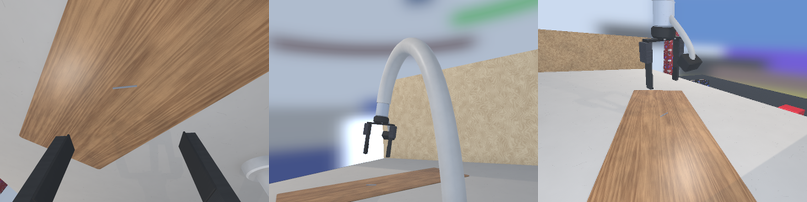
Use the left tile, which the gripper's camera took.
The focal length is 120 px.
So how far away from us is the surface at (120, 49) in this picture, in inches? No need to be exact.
6 inches

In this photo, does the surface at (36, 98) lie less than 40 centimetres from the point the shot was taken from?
yes

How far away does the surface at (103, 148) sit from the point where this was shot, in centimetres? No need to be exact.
30 centimetres

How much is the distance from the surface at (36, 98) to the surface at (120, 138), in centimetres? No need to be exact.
18 centimetres

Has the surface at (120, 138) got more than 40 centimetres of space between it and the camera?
no

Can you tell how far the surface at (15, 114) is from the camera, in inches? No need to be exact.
10 inches

